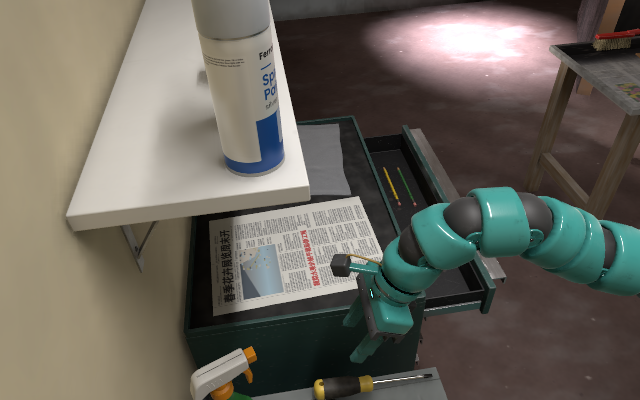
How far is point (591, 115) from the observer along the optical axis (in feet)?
10.324

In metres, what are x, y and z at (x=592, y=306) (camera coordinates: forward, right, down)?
(2.021, 1.159, 0.453)

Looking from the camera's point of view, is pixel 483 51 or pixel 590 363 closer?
pixel 590 363

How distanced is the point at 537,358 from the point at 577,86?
2.314 m

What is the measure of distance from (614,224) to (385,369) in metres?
0.611

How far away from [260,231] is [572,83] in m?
1.798

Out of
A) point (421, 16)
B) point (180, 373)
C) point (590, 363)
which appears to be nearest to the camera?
point (180, 373)

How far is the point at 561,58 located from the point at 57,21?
2.081 meters

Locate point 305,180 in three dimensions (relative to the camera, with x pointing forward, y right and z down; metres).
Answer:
(0.485, -0.015, -0.020)

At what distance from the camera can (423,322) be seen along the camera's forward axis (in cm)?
199.4

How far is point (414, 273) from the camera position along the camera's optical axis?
23.81 inches

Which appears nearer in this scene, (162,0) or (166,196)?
(166,196)

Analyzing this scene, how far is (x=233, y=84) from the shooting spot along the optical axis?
0.424 metres

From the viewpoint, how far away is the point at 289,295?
3.066 feet

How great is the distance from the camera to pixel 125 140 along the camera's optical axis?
555 millimetres

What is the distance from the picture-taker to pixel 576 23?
4.313 metres

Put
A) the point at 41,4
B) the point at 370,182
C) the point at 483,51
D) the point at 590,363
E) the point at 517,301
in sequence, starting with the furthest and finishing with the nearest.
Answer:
1. the point at 483,51
2. the point at 517,301
3. the point at 590,363
4. the point at 370,182
5. the point at 41,4

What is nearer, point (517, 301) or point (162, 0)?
point (162, 0)

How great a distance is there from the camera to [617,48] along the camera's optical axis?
6.806 feet

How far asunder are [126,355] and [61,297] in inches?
6.97

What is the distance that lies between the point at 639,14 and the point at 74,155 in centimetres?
417.8

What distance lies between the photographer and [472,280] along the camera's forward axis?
1039 millimetres

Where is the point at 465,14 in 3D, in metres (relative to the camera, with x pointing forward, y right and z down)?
(4.583, 1.403, -1.789)
